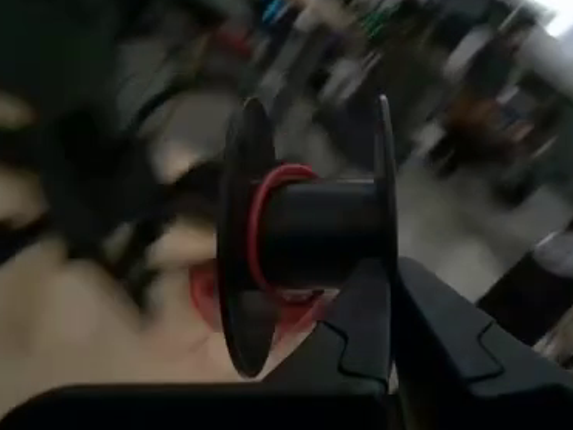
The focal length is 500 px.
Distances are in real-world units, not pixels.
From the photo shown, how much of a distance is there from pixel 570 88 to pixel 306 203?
4.460 metres

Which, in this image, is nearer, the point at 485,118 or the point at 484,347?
the point at 484,347

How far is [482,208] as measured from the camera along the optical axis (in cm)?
426.2

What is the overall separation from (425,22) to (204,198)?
4018 mm

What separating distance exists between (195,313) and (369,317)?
1.698 feet

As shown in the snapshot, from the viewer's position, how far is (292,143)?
10.976 feet

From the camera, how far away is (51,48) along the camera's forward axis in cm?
26.3

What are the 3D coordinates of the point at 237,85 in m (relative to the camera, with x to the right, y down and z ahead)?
(-0.316, -0.844, 3.289)

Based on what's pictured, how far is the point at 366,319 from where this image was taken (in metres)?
0.073

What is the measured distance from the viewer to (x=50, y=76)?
27.0 centimetres

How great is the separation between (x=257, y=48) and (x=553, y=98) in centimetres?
246.9

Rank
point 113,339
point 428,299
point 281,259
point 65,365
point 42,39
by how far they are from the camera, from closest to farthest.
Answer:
point 428,299
point 281,259
point 42,39
point 65,365
point 113,339

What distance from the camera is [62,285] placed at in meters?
0.506

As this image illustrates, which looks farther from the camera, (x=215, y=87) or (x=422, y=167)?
(x=422, y=167)

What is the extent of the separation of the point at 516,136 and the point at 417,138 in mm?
1603

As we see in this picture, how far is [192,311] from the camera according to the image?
571mm

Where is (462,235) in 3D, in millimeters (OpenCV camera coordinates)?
(1474, 175, 4067)

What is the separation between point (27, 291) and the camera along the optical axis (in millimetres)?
480

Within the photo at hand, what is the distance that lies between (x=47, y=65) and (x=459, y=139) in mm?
4287

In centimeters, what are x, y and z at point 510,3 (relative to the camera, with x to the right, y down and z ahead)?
(178.0, -167.9, 373.5)

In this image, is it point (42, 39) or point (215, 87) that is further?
point (215, 87)

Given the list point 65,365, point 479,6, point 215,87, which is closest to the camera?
point 65,365

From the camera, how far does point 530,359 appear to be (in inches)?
2.32
